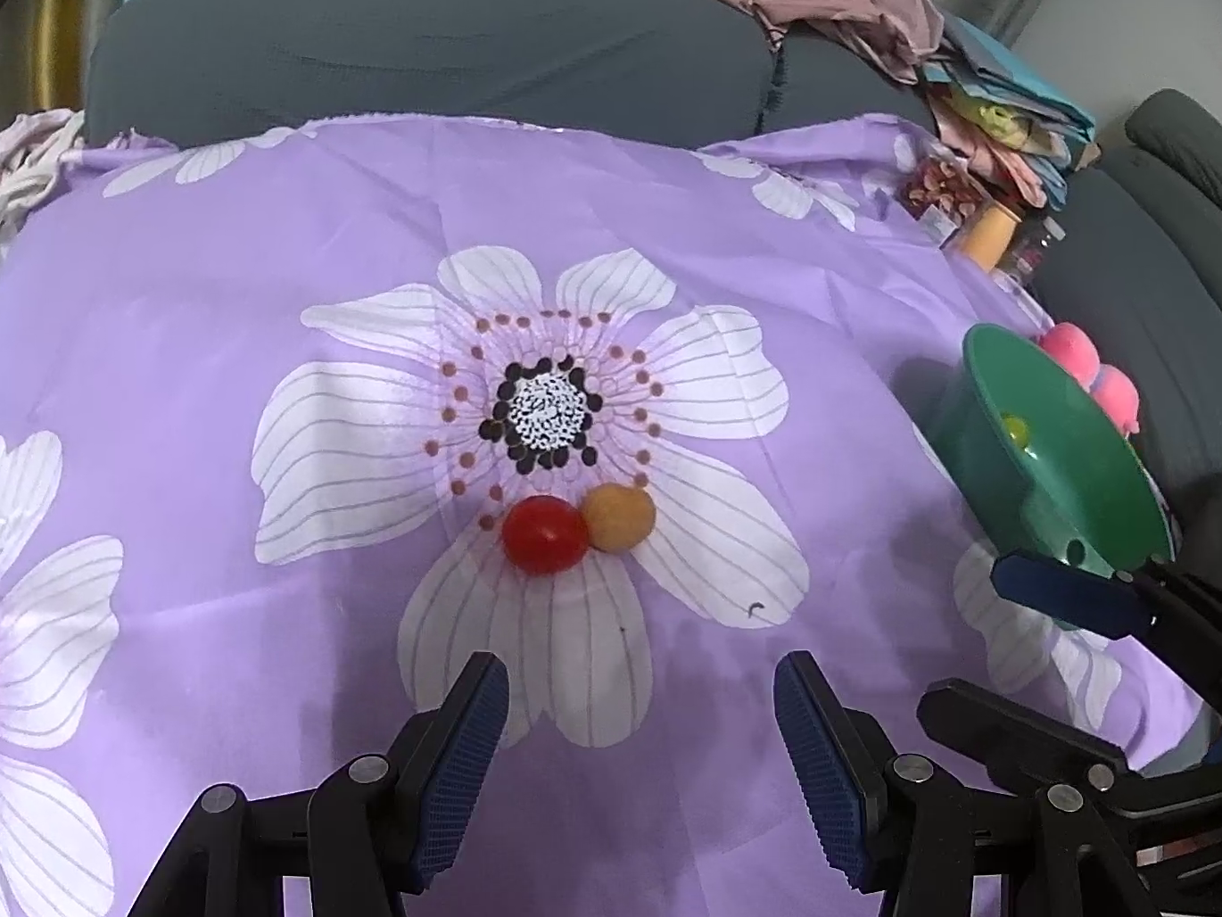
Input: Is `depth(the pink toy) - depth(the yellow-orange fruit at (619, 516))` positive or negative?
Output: positive
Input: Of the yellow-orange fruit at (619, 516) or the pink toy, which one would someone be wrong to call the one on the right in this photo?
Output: the yellow-orange fruit
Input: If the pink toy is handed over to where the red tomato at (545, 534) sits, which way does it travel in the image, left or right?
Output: left
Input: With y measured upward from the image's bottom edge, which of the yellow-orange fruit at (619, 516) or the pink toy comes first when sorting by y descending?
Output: the pink toy
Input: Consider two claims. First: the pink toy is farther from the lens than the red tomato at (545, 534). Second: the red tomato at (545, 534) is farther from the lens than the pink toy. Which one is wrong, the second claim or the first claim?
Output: the second claim
